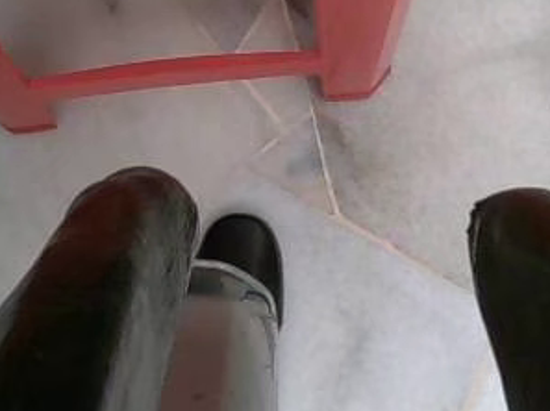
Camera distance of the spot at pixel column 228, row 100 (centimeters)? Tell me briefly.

Roughly 65.4 centimetres.

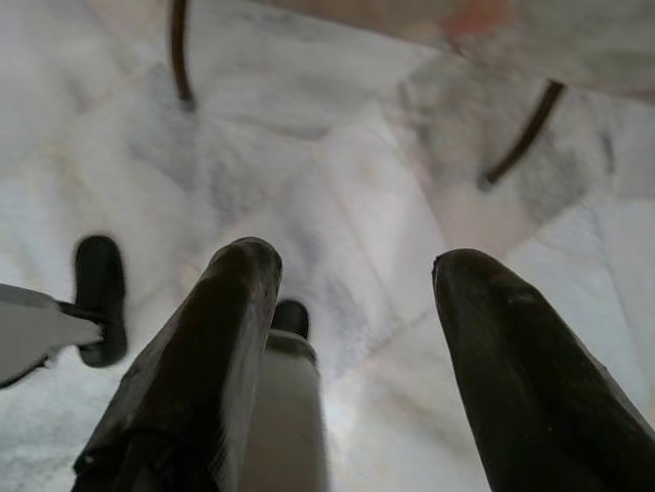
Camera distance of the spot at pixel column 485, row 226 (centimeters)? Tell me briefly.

Roughly 66.7 centimetres.

